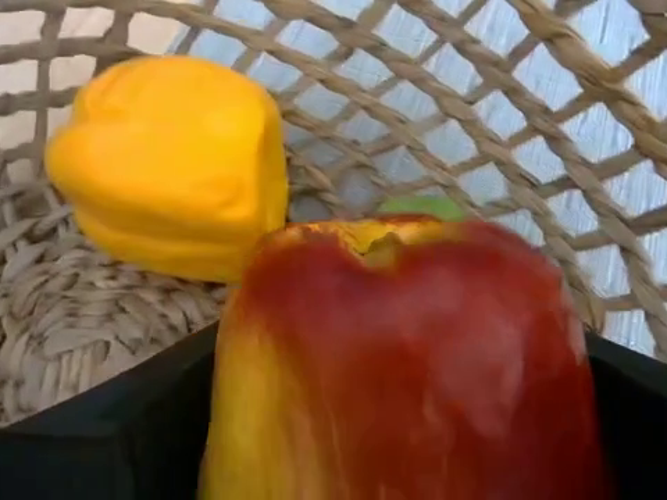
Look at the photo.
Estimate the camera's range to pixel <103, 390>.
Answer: 6.8 centimetres
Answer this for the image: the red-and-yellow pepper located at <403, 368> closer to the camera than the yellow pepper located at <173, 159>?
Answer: Yes
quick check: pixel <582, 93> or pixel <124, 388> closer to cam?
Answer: Pixel <124, 388>
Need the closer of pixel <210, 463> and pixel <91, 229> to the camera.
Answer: Pixel <210, 463>
